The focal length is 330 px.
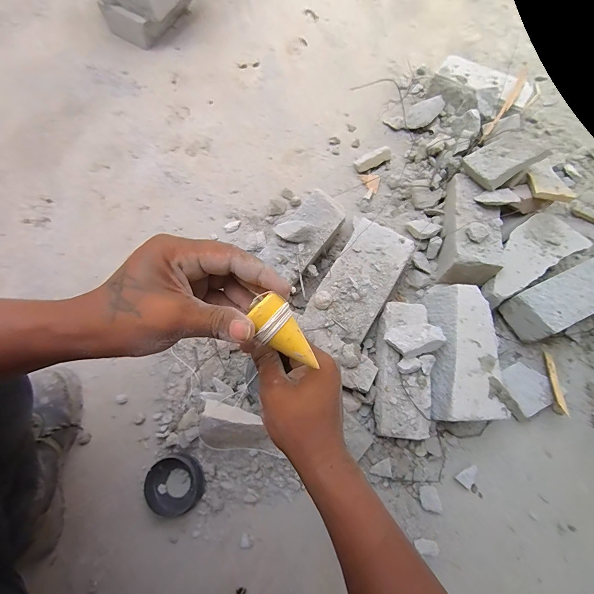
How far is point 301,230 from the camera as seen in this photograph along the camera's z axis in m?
0.54

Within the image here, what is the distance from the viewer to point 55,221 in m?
0.73

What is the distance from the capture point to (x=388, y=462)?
0.49m

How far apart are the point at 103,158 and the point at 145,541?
77.9 centimetres

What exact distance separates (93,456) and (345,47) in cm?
111.0

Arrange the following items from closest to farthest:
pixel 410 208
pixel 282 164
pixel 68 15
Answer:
pixel 410 208, pixel 282 164, pixel 68 15

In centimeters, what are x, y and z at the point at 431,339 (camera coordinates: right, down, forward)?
(19.1, 6.0, 46.9)

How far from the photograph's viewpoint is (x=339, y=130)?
0.78 metres

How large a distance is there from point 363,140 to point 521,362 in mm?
555

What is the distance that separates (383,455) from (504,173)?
1.640 feet

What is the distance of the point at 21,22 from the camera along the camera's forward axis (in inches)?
40.17

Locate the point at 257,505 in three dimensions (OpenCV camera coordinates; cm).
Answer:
(-6.0, 31.7, 50.3)

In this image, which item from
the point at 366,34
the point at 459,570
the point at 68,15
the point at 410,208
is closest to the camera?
the point at 459,570

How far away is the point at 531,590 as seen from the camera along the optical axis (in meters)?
0.46

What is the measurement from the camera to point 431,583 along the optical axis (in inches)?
8.08

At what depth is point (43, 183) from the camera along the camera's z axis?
76.3 cm

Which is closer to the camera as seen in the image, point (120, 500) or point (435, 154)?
point (120, 500)

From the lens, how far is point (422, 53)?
0.90 meters

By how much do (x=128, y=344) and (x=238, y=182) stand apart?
60.4cm

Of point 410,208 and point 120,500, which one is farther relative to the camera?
point 410,208

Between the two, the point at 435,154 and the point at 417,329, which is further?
the point at 435,154

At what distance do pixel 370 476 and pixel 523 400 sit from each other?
0.26 metres

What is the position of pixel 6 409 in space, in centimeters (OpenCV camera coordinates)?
(-28.8, 11.2, 32.8)
